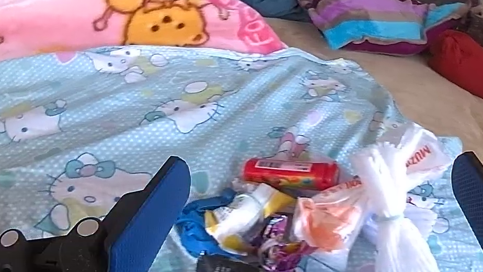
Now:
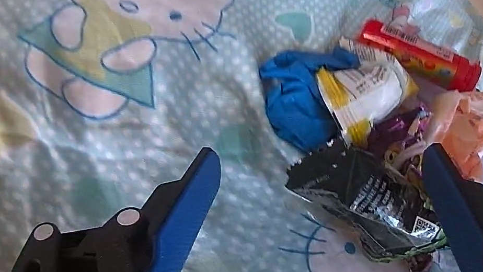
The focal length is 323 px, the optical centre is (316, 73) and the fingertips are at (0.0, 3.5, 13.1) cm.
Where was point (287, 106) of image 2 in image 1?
[189, 237]
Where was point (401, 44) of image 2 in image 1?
[271, 171]
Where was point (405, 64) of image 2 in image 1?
[277, 185]
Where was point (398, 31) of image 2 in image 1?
[274, 159]
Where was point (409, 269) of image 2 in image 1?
out of view
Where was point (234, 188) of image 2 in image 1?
out of view
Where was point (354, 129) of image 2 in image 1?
[227, 242]
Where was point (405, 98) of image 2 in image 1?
[273, 210]
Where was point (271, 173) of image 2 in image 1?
out of view
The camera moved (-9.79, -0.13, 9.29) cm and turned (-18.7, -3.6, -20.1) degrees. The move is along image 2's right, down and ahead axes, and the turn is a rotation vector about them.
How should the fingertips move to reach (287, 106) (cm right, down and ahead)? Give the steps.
Match in image 1: (189, 237)
Lens distortion: too large to triangulate
Depth by eye ≈ 15.7 cm
Right of the camera = (x - centre x) × depth / focal length = (287 - 316) × 15.7 / 323 = -1.4 cm
Down from the camera = (y - centre y) × depth / focal length = (106 - 73) × 15.7 / 323 = 1.6 cm
Offset = (right, down, depth) - fingertips = (-1.4, 1.6, 15.7) - (0.0, 3.5, 13.1) = (-1.4, -1.9, 2.6) cm
Would the fingertips close on that exact spot? no
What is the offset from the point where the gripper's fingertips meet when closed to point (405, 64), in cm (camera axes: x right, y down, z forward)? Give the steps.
Match in image 1: (277, 185)
Lens distortion: small
With the camera's turn undone = (277, 185) rotated by (18.7, 3.6, 20.1) degrees = (282, 62)
Disparity in x = 282 - 405 = -123 px
Pixels from centre = 282 - 316 = -34 px
Depth = (focal length × move right - pixels from centre × move ahead) / disparity = (323 × (-9.79) - (-34) × 9.29) / (-123) = (-3162.17 - (-315.86)) / (-123) = -2846.31 / (-123) = 23.1 cm
Right of the camera = (x - centre x) × depth / focal length = (405 - 316) × 23.1 / 323 = 6.4 cm
Down from the camera = (y - centre y) × depth / focal length = (64 - 73) × 23.1 / 323 = -0.6 cm
Offset = (right, down, depth) - fingertips = (6.4, -0.6, 23.1) - (0.0, 3.5, 13.1) = (6.4, -4.1, 10.0) cm
Would the fingertips close on that exact spot? no
